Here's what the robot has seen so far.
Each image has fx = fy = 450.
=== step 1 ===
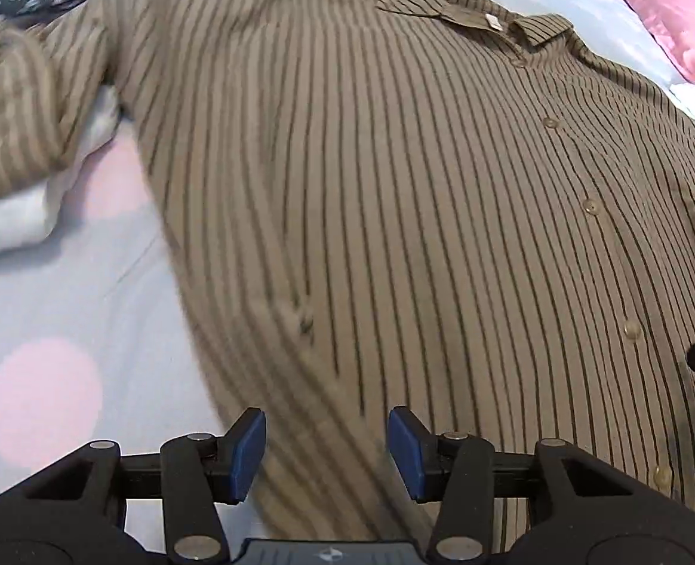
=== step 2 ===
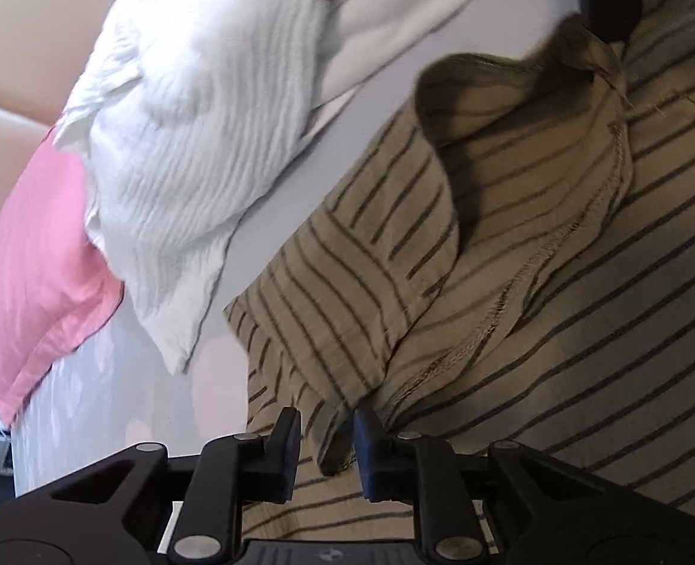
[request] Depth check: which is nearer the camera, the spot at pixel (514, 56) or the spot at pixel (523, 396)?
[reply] spot at pixel (523, 396)
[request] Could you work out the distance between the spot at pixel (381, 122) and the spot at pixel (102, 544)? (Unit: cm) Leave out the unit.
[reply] 20.0
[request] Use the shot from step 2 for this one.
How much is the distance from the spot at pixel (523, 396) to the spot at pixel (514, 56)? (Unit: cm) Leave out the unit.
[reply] 13.5
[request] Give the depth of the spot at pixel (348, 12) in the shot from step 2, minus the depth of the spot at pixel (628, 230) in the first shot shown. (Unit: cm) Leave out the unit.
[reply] -11.4
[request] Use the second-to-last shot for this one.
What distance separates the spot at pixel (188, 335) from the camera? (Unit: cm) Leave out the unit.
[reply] 21.1
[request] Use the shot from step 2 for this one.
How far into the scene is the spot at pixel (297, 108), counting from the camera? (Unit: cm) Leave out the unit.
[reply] 21.1
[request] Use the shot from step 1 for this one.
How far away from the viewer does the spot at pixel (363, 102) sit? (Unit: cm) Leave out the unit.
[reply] 32.1
